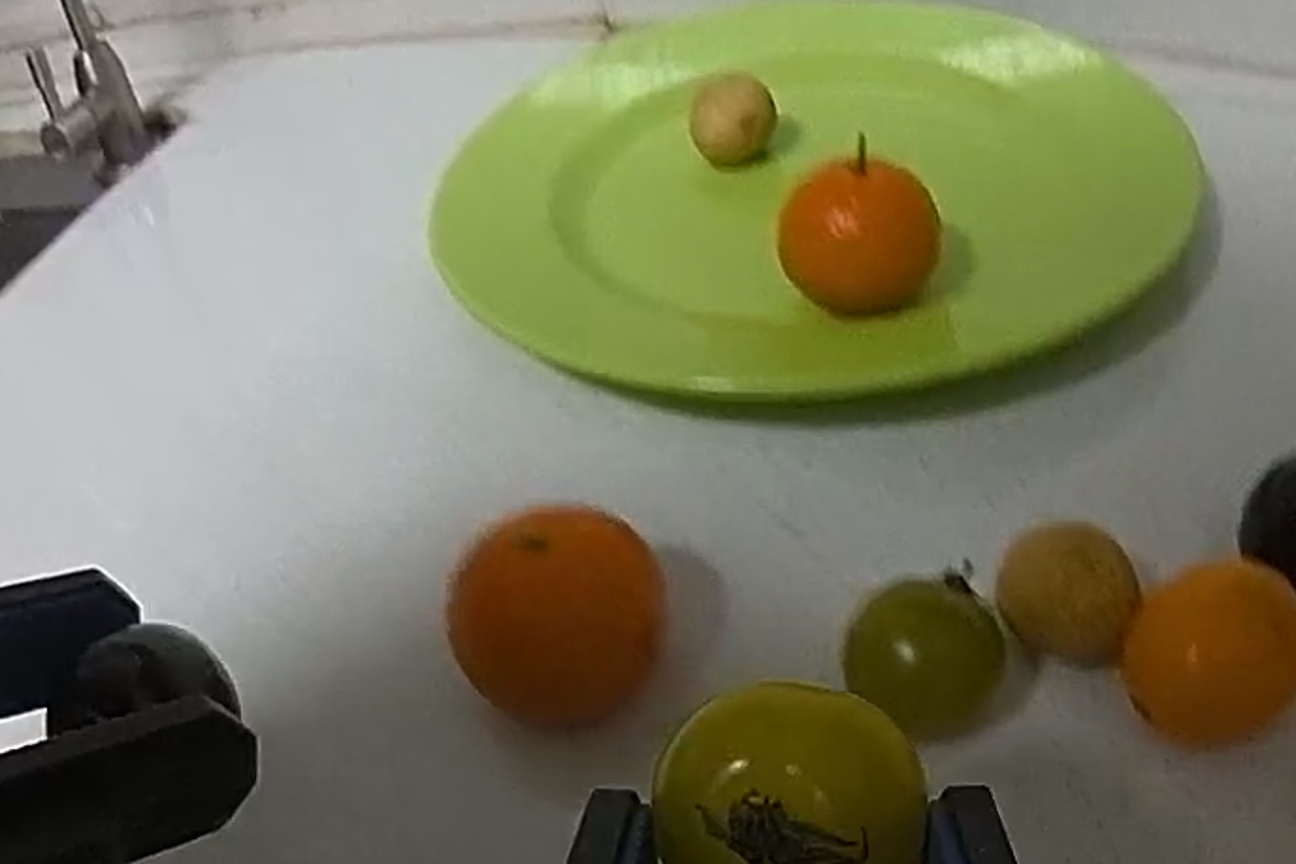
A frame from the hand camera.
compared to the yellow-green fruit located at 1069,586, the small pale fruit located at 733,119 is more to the left in this shot.
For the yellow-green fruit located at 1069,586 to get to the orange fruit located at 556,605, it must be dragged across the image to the left.
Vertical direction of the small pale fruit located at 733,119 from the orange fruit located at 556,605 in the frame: up
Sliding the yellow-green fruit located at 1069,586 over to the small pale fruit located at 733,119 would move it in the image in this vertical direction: up.
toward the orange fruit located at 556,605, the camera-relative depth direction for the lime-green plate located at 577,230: closer
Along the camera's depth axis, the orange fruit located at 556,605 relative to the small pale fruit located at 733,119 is closer.
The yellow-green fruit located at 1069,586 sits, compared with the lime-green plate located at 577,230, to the right in the photo.
